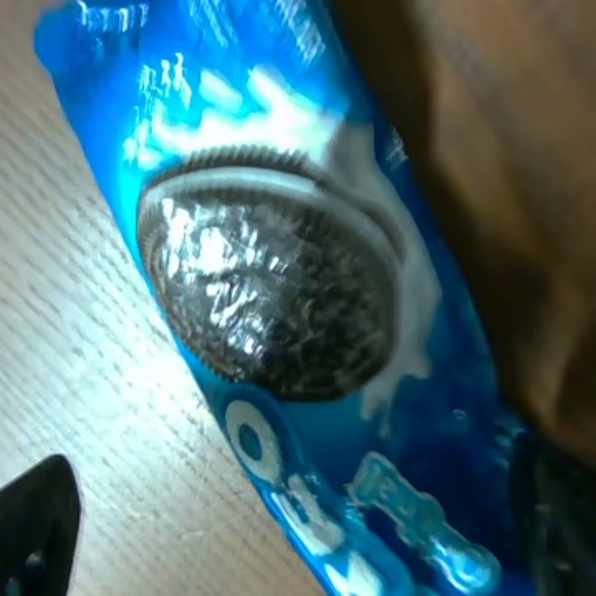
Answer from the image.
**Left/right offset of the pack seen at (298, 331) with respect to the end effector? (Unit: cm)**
0.4 centimetres right.

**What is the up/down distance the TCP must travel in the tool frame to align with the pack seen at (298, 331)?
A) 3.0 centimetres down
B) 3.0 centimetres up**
B

